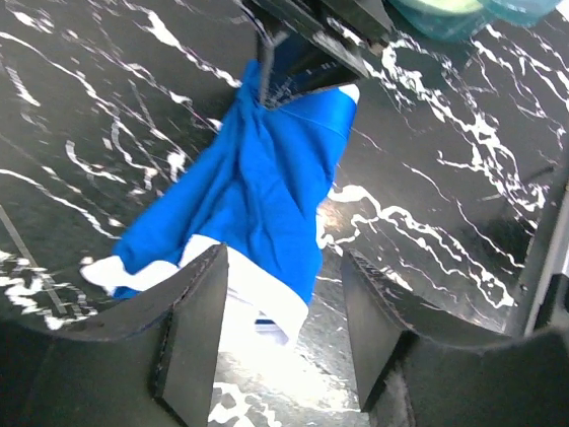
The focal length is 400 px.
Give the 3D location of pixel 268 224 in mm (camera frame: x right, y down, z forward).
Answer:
(-10, 7, 236)

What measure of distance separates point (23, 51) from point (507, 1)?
0.344m

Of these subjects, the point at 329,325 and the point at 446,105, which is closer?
the point at 329,325

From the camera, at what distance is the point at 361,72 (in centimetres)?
22.8

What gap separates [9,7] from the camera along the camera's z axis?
0.252 metres

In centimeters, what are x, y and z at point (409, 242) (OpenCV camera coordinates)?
(9.9, 2.3, 31.3)

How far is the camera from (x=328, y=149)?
262 millimetres

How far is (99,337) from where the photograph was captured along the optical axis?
0.215 feet

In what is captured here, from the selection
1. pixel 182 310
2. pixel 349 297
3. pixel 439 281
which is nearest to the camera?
pixel 182 310

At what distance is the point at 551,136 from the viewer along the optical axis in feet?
1.341

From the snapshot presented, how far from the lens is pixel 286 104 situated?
0.893 ft

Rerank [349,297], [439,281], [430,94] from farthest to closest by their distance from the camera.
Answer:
[430,94] → [439,281] → [349,297]

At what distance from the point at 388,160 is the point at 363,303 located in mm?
239

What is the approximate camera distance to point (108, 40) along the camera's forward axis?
26.8cm

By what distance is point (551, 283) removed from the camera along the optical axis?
36.6cm

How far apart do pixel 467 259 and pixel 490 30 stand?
0.261 metres

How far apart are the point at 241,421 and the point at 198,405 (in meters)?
0.156

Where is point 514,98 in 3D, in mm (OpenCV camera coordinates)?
(240, -120, 403)

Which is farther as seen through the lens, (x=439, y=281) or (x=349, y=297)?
(x=439, y=281)

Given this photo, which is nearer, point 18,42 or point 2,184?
point 2,184

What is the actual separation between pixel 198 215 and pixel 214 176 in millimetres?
28

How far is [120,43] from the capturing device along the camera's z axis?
271mm

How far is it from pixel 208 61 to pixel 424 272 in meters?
0.231
